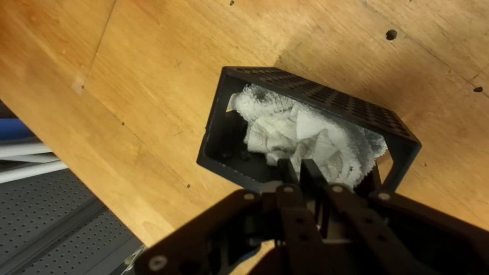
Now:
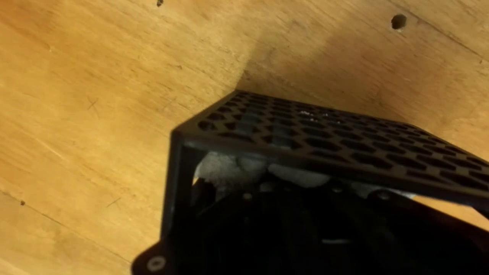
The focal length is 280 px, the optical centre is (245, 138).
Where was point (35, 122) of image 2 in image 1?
[141, 71]
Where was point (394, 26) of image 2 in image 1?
[388, 38]
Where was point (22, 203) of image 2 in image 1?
[122, 123]
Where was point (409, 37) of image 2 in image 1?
[397, 47]
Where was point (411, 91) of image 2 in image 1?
[394, 86]
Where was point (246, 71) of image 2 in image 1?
[280, 56]
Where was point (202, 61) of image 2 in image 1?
[252, 45]
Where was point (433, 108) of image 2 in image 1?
[409, 102]
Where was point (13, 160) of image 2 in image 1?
[123, 94]
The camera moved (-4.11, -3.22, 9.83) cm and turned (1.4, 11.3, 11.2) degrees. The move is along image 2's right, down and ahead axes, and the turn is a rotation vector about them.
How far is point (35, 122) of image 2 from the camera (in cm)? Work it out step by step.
In image 1: (141, 71)
Lens distortion: small
Without the rotation = (141, 71) rotated by (-1.4, -11.3, -11.2) degrees = (61, 101)
Parallax in x = 61 - 35 = 26 px
Pixels from centre = 61 - 245 = -184 px
Depth = (focal length × move right - pixels from centre × move ahead) / parallax = (280 × (-4.11) - (-184) × 9.83) / 26 = (-1150.8 - (-1808.72)) / 26 = 657.92 / 26 = 25.3 cm
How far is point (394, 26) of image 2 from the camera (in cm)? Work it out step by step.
In image 1: (388, 38)
Lens distortion: small
Without the rotation = (388, 38) rotated by (-1.4, -11.3, -11.2) degrees = (304, 33)
Parallax in x = 304 - 394 = -90 px
Pixels from centre = 304 - 245 = 59 px
Depth = (focal length × move right - pixels from centre × move ahead) / parallax = (280 × (-4.11) - 59 × 9.83) / (-90) = (-1150.8 - 579.97) / (-90) = -1730.77 / (-90) = 19.2 cm
